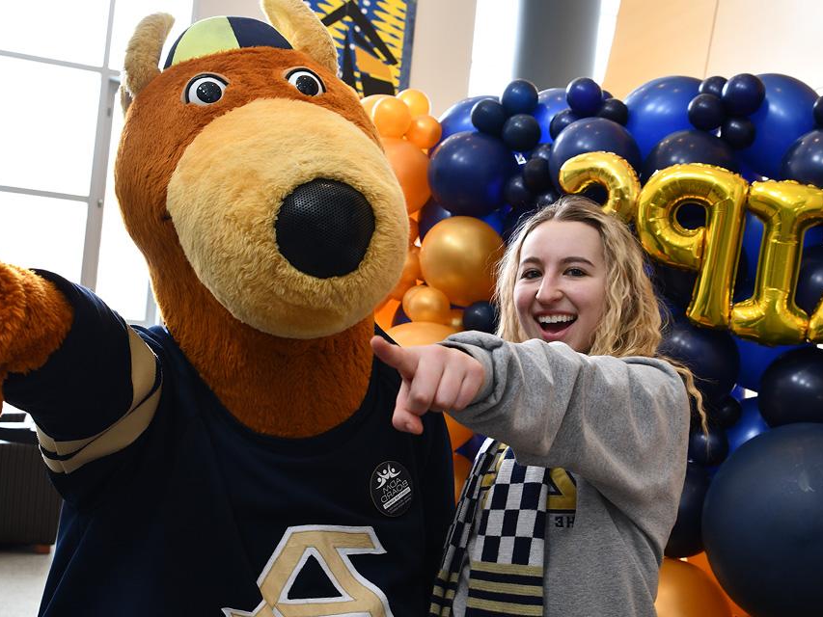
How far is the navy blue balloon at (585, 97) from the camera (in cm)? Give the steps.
Edges: (585, 77), (585, 117)
Physical size ≈ 11.6 cm
Size in the image = 117 - 77 = 40 px
Focal length ≈ 890 px
Depth = focal length * physical size / size in the image = 890 * 11.6 / 40 = 258.1 cm
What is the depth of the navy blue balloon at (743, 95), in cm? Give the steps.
Edges: (721, 95), (765, 95)
Physical size ≈ 11.4 cm
Size in the image = 765 - 721 = 44 px
Depth = focal length * physical size / size in the image = 890 * 11.4 / 44 = 230.6 cm
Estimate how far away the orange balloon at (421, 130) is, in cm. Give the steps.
Edges: (405, 134), (441, 134)
Physical size ≈ 12.1 cm
Size in the image = 441 - 405 = 36 px
Depth = focal length * physical size / size in the image = 890 * 12.1 / 36 = 299.1 cm
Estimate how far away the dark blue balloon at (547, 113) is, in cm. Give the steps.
Edges: (556, 87), (541, 143)
Physical size ≈ 18.1 cm
Size in the image = sqrt((556 - 541)^2 + (143 - 87)^2) = 58 px
Depth = focal length * physical size / size in the image = 890 * 18.1 / 58 = 277.7 cm
